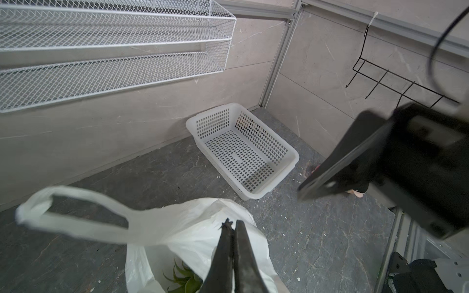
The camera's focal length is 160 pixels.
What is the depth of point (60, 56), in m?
0.328
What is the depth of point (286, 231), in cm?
49.2
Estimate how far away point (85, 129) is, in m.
0.438
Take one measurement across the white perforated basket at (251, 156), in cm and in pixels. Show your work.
Physical size ≈ 36.6 cm
Opposite edges: (210, 109), (277, 184)
Size in the image = √((277 − 210)² + (184 − 109)²) = 101 px
